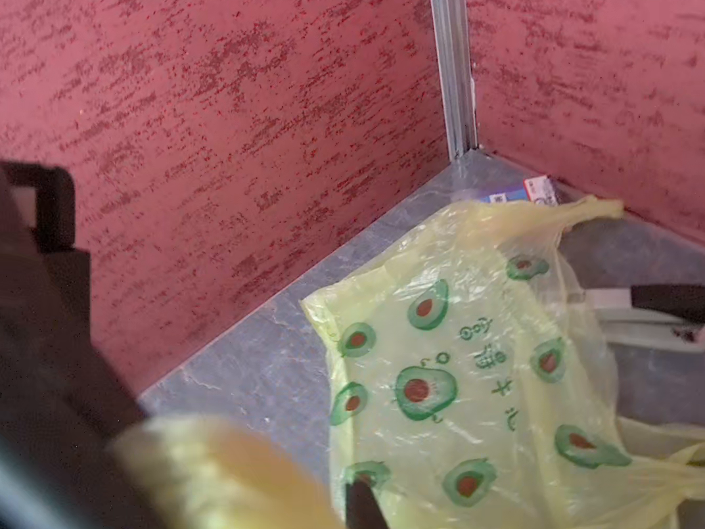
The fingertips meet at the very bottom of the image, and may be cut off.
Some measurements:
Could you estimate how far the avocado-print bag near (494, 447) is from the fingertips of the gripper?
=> 37.8 centimetres
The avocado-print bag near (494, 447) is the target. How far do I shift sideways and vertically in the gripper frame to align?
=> 17.3 centimetres right and 24.1 centimetres down
